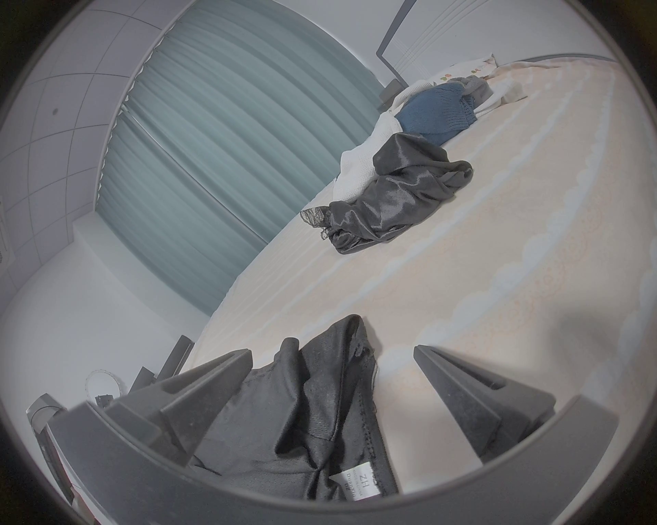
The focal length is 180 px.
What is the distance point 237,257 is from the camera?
5.735 ft

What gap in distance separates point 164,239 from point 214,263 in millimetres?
708

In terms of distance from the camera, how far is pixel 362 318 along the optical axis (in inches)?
5.70

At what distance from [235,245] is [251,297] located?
1386 millimetres

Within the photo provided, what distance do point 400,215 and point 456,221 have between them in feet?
0.18

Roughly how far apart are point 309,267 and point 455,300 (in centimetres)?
25.0

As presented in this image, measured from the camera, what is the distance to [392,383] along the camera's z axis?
0.09m

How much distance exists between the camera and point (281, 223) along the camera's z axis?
1.57 metres

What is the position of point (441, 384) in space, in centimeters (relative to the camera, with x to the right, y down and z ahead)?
(5.1, 5.4, 6.1)

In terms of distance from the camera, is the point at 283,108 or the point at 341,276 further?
the point at 283,108

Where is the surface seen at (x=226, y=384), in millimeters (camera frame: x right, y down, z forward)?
(-46, 54, 64)

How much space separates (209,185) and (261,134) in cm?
66.5

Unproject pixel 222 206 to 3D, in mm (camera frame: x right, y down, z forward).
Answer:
(-984, -532, 1464)

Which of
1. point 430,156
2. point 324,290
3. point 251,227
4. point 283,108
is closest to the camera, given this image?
point 430,156

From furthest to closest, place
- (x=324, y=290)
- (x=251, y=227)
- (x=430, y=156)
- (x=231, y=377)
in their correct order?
(x=251, y=227) → (x=324, y=290) → (x=430, y=156) → (x=231, y=377)

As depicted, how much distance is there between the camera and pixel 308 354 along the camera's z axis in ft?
0.43

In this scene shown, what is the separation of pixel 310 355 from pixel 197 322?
275.1 cm

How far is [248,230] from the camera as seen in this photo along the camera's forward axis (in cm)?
159.8

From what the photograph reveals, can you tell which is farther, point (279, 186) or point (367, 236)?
point (279, 186)

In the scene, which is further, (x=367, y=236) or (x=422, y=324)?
(x=367, y=236)

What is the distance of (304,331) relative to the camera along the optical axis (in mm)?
195

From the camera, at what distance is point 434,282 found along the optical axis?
4.54 inches

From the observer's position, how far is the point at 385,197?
181mm
